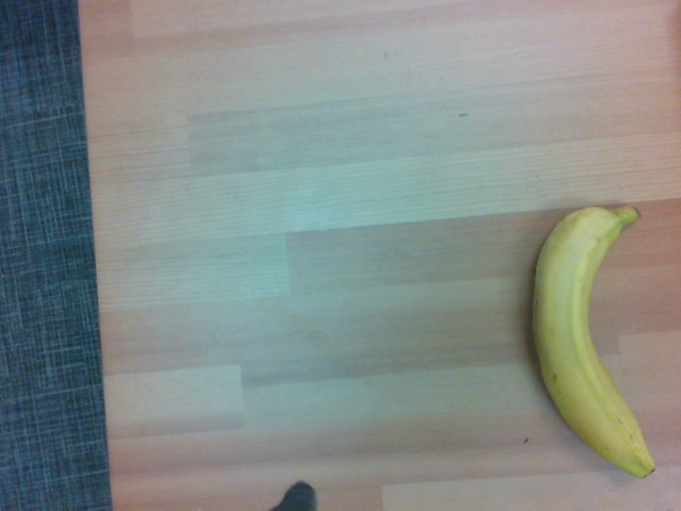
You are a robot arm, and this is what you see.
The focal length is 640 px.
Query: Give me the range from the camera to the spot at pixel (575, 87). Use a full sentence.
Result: The depth of the spot at pixel (575, 87) is 40.4 cm.
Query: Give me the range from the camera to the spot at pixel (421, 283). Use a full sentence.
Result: The depth of the spot at pixel (421, 283) is 39.9 cm.
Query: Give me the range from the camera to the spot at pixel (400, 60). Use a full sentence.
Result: The depth of the spot at pixel (400, 60) is 40.9 cm.
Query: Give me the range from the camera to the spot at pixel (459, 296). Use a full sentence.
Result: The depth of the spot at pixel (459, 296) is 39.8 cm.
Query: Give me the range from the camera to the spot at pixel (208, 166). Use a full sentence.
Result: The depth of the spot at pixel (208, 166) is 41.0 cm.
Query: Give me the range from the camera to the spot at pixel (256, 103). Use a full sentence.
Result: The depth of the spot at pixel (256, 103) is 41.1 cm.
